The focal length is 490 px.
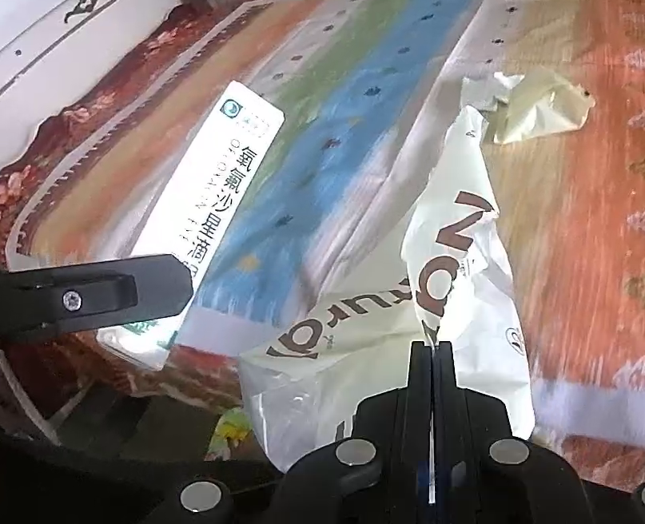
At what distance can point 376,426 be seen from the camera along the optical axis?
91mm

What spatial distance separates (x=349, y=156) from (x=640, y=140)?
297mm

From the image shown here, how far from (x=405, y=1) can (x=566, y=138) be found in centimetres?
52.2

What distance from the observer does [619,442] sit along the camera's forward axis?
0.268 metres

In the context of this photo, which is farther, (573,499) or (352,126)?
(352,126)

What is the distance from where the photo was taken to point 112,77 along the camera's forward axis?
110.7cm

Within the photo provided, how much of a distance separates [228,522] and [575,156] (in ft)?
1.407

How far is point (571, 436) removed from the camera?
0.963 feet

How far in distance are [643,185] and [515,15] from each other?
1.345ft

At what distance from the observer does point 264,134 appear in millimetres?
166

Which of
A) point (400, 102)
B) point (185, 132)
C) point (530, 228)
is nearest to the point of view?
point (530, 228)

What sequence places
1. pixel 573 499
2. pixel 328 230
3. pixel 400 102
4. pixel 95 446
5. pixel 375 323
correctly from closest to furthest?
pixel 573 499
pixel 375 323
pixel 328 230
pixel 400 102
pixel 95 446

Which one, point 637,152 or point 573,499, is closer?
point 573,499

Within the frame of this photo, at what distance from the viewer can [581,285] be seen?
306 millimetres

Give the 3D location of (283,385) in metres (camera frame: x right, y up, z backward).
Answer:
(-0.013, -0.037, -0.147)

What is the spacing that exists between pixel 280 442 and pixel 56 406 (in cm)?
94.5

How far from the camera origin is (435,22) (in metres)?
0.688

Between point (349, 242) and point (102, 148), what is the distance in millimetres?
616

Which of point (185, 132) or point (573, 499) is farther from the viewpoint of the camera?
point (185, 132)

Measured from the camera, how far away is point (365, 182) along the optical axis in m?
0.472

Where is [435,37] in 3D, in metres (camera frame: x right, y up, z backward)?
(0.155, 0.329, -0.652)

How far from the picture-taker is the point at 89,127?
921 millimetres

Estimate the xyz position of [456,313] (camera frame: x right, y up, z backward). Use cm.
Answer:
(3.6, -1.4, -13.0)
